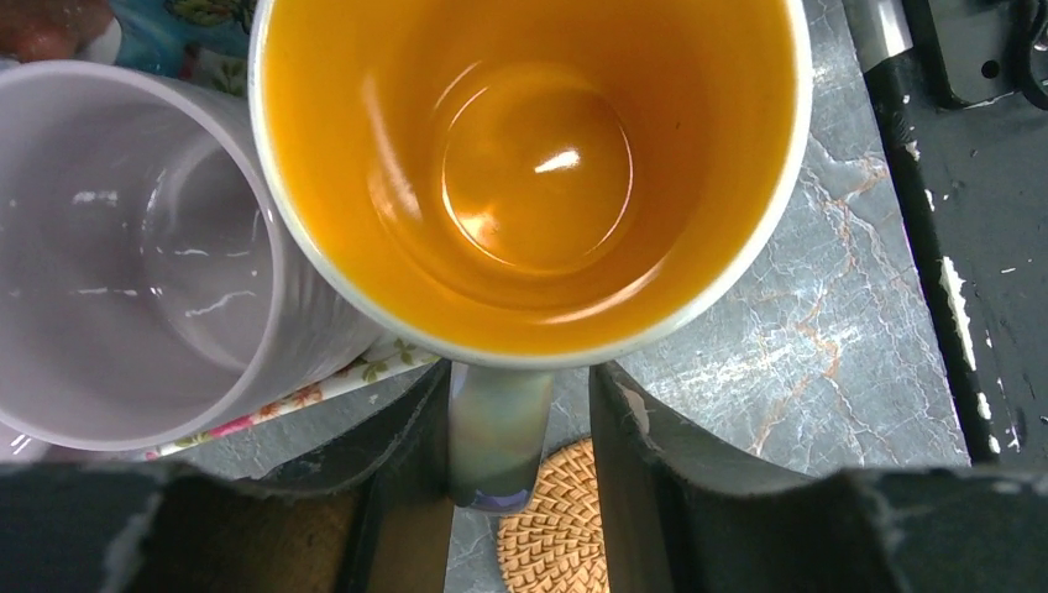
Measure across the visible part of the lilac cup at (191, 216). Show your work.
Real span ≈ 8.1 cm
Opposite edges: (191, 85), (191, 436)
Apparent span = 436 - 85 = 351 px
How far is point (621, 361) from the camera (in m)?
0.212
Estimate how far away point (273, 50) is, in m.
0.082
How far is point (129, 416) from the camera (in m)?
0.136
